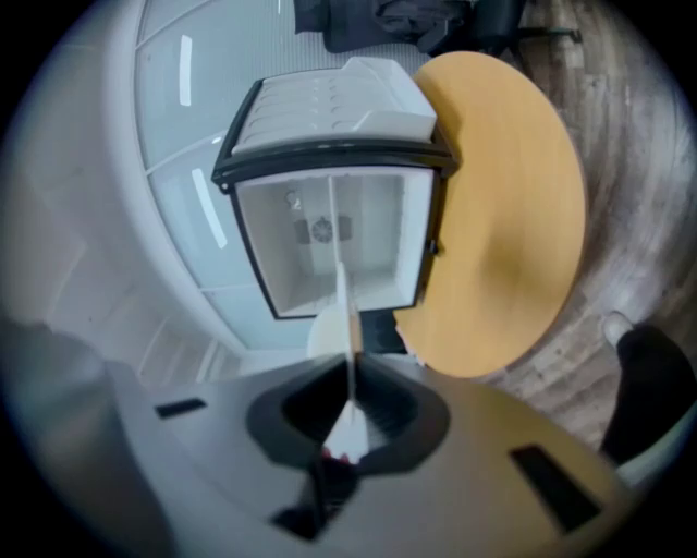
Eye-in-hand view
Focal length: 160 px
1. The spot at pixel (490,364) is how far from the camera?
Around 217 millimetres.
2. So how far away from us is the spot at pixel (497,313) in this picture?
The spot at pixel (497,313) sits about 214 millimetres away.
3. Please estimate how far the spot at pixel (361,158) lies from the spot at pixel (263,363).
It's about 2408 millimetres.
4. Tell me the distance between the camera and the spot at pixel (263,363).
It's 1854 millimetres away.
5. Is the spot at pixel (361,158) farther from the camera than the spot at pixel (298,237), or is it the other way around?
The spot at pixel (298,237) lies farther out.
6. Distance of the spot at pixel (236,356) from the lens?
1955 millimetres, roughly.
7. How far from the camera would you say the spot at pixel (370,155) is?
Roughly 234 millimetres.
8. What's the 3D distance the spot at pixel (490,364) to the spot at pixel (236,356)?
It comes to 2770 millimetres.
